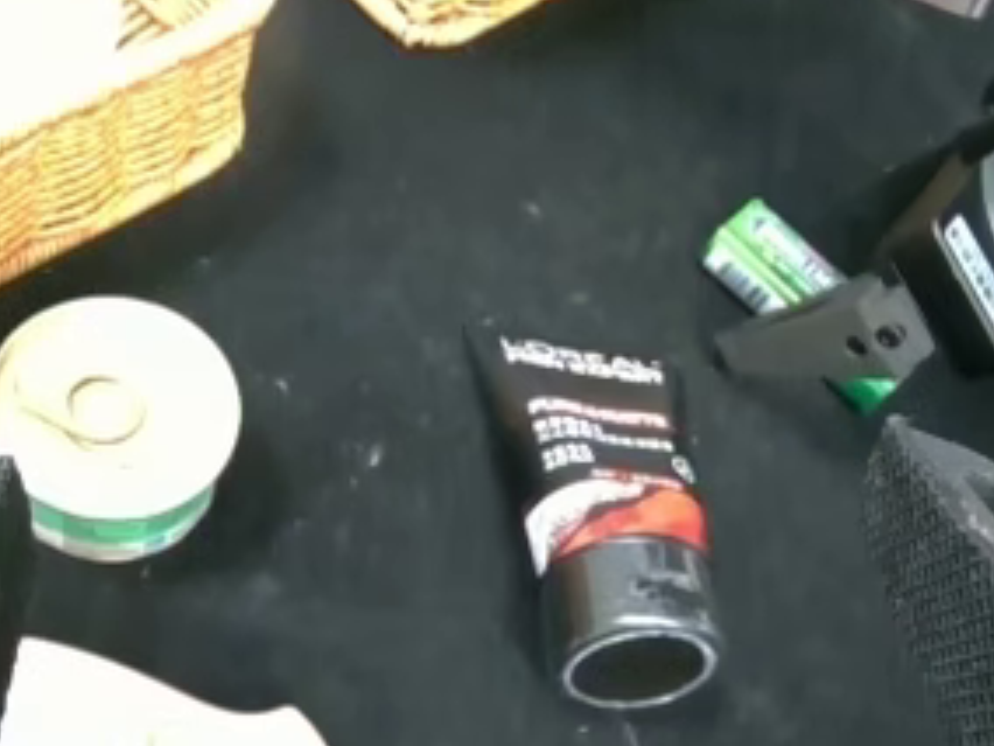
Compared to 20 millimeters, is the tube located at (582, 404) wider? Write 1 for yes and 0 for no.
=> 1
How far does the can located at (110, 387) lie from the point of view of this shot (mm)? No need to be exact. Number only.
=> 296
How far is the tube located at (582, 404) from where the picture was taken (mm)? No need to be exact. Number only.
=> 342
